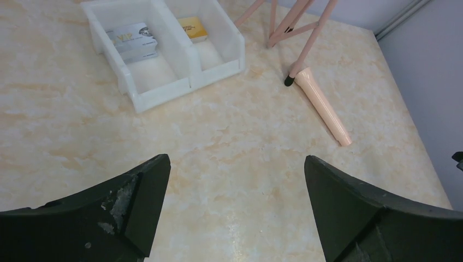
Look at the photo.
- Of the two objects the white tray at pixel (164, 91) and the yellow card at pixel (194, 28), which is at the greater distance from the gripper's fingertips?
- The yellow card.
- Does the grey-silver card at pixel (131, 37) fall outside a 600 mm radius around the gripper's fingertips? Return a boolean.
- False
